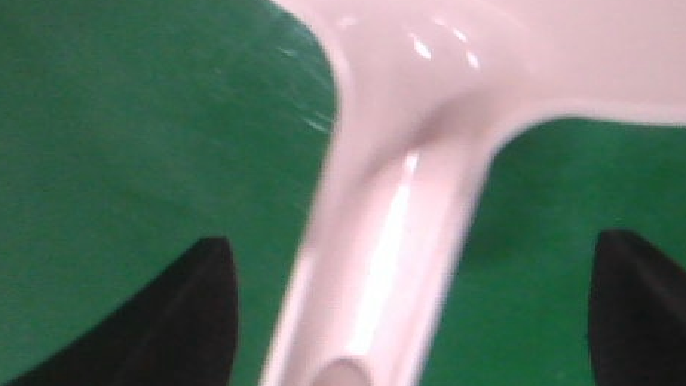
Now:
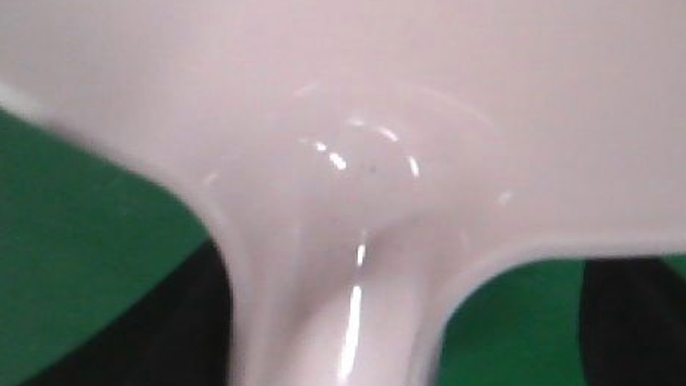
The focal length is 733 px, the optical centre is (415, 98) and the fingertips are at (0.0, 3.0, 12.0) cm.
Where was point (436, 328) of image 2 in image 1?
[476, 165]
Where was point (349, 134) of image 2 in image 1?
[433, 29]
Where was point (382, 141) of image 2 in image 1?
[454, 39]
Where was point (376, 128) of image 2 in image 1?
[452, 29]
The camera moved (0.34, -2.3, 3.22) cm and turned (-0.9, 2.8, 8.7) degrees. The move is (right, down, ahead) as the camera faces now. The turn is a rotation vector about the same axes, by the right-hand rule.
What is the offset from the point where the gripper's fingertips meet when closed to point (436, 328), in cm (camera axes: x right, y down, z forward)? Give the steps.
In image 1: (476, 165)
Lens distortion: small
Without the rotation = (476, 165) rotated by (0.9, -2.8, -8.7) degrees = (449, 146)
Disparity in y = 146 − 328 = -182 px
Pixels from centre = 146 − 98 = 48 px
Depth = (focal length × move down − pixels from centre × move ahead) / disparity = (733 × (-2.3) − 48 × 3.22) / (-182) = (-1685.9 − 154.56) / (-182) = -1840.46 / (-182) = 10.1 cm
Right of the camera = (x − centre x) × depth / focal length = (436 − 415) × 10.1 / 733 = 0.3 cm
Down from the camera = (y − centre y) × depth / focal length = (328 − 98) × 10.1 / 733 = 3.2 cm
Offset = (right, down, depth) − fingertips = (0.3, 3.2, 10.1) − (0.0, 3.0, 12.0) = (0.3, 0.2, -1.9) cm
Between the fingers? yes
